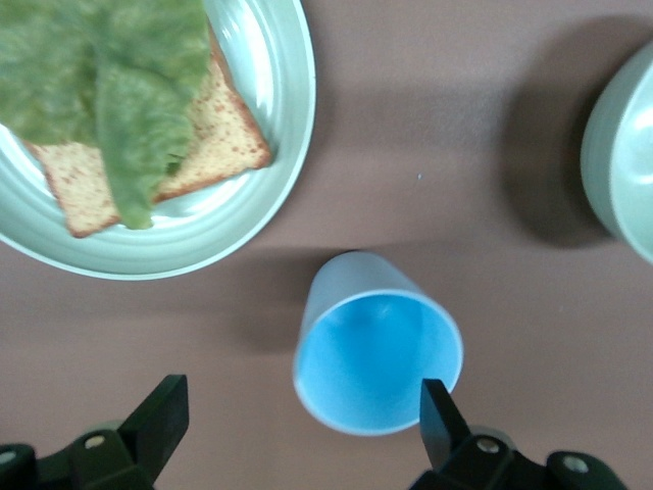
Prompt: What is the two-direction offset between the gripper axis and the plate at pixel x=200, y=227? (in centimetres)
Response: 6.5 centimetres left; 6.9 centimetres up

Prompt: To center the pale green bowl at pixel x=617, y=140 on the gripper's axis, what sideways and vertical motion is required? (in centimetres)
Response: 14.3 centimetres right; 11.1 centimetres up

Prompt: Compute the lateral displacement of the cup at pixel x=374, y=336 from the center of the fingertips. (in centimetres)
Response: 3.9 centimetres right

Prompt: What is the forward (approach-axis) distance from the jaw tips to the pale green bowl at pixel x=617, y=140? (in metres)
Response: 0.027 metres

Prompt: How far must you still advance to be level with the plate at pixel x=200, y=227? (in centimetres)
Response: 7.2 centimetres

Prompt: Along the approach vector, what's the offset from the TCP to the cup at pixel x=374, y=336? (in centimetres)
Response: 8.8 centimetres

